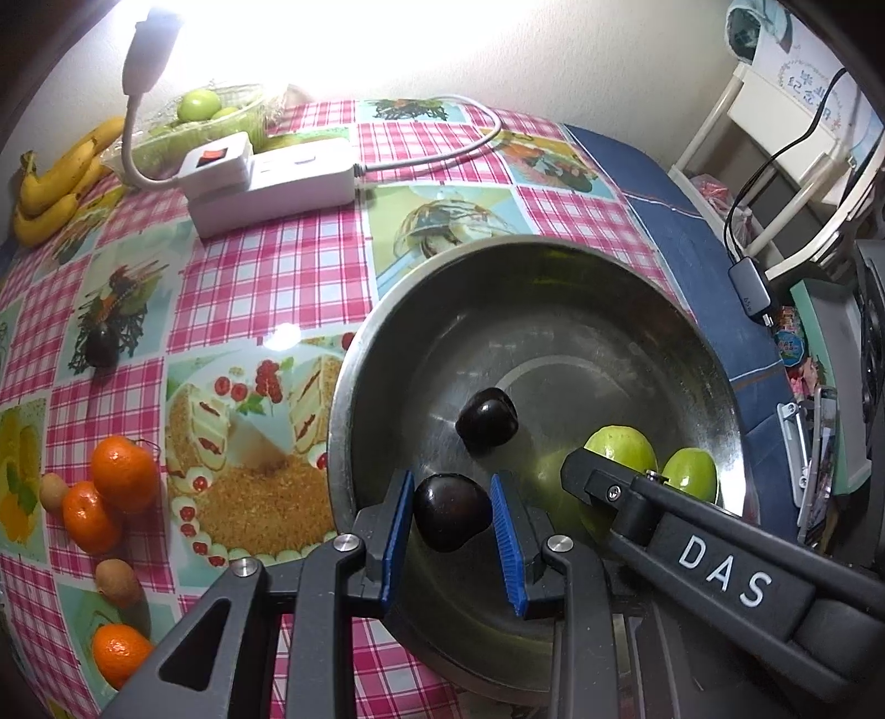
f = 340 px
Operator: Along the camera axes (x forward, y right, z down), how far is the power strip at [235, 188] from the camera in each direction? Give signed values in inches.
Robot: (5.8, -5.1, -4.8)
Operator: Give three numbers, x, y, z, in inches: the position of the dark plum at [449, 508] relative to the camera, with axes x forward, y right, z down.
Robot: (4.2, 0.0, 1.5)
